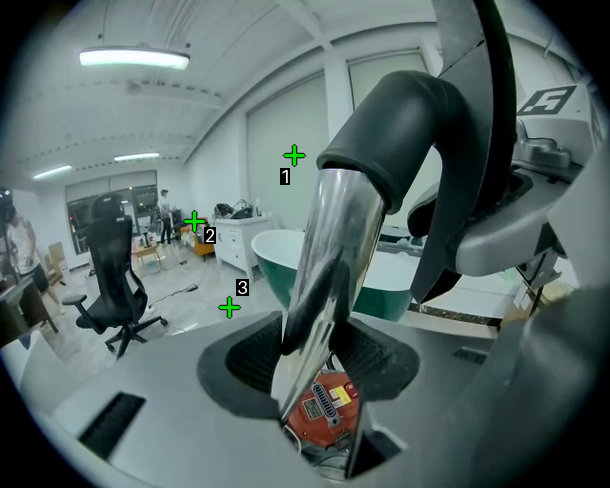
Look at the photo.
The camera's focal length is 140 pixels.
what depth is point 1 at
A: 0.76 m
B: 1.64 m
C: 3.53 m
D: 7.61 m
B: 1.64 m

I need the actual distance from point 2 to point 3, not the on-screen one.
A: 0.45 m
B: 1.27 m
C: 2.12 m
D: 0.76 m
C: 2.12 m

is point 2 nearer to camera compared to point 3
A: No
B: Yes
A: No

